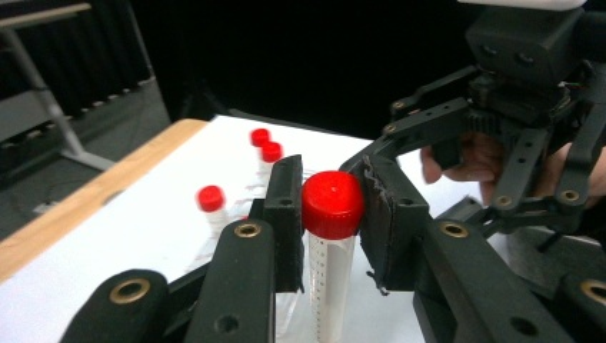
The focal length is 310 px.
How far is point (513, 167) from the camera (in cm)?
14.2
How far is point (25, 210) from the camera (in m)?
1.351
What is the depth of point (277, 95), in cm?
121.2
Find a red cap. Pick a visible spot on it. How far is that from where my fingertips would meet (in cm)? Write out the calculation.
Where the fingertips would meet: pixel (329, 192), depth ≈ 11.4 cm
Red cap: pixel (210, 199), depth ≈ 24.1 cm
Ahead = object depth - fingertip depth = 24.1 - 11.4 = 12.7 cm
Right of the fingertips ≈ -8.1 cm
Down from the fingertips ≈ 1.4 cm
Distance = √(ahead² + right² + down²) = √(12.7² + (-8.1)² + 1.4²) = 15.1 cm
